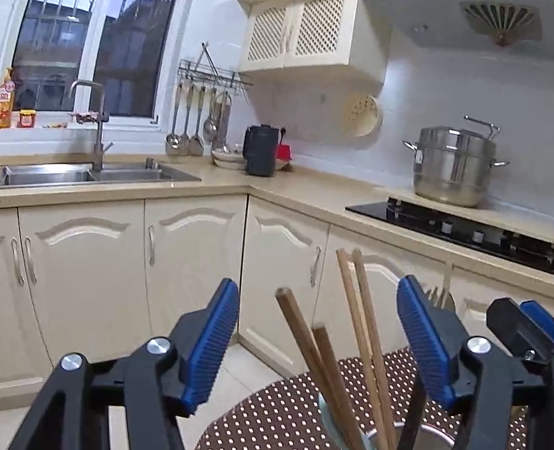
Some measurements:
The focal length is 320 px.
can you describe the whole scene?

it's a kitchen with cream cabinets, a metal sink by the window and a steel pot by the black stove. utensils hang on the wall in the corner. up front, a gripper with blue pads is near some wooden chopsticks and a fork standing upright above a brown dotted surface.

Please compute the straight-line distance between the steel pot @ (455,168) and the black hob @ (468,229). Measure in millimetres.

203 mm

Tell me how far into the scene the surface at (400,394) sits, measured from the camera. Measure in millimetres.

346 mm

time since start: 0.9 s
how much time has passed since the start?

0.9 seconds have passed.

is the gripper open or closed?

it's open.

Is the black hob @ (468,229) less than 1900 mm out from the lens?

yes

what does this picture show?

a gripper with blue pads over a polka dot table with chopsticks standing on it, in a kitchen with cream cabinets.

